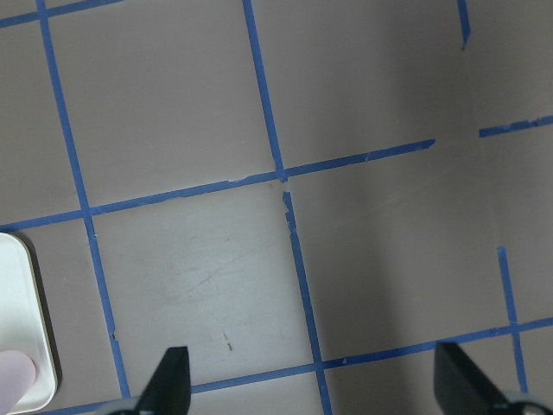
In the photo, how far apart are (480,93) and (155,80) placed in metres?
0.384

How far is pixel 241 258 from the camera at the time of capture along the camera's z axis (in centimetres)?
48.6

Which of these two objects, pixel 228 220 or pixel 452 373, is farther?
pixel 228 220

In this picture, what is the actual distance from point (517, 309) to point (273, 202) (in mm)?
324

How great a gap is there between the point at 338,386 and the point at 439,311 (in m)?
0.154

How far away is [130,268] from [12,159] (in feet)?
0.633

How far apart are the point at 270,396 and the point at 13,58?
51.3 cm

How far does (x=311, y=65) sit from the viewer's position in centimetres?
47.2

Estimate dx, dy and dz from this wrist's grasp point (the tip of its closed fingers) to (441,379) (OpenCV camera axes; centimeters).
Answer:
(4.4, 0.2, -2.1)

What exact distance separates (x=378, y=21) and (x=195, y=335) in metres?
0.434

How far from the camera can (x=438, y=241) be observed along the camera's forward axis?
48.2cm

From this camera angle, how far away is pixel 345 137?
18.75 inches

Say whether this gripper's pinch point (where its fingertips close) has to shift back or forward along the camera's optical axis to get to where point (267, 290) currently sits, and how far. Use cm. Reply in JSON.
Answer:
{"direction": "forward", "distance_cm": 32.8}

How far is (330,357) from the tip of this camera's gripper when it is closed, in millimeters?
358

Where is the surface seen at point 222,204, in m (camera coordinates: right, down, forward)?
(-0.068, -0.006, 0.482)

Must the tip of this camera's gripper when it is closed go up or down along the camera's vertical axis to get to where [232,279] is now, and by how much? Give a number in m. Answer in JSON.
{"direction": "down", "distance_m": 0.028}

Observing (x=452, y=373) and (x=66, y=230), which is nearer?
(x=452, y=373)

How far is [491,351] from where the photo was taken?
0.489 meters

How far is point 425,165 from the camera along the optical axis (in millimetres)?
477

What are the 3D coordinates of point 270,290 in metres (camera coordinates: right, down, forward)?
(-0.011, 0.099, 0.488)

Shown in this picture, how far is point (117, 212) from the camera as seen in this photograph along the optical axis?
1.590ft

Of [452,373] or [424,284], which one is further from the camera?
[424,284]

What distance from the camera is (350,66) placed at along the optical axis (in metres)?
0.471

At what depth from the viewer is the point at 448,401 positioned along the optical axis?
5.20 inches

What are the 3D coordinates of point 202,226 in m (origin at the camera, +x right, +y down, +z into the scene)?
(-0.092, 0.020, 0.484)
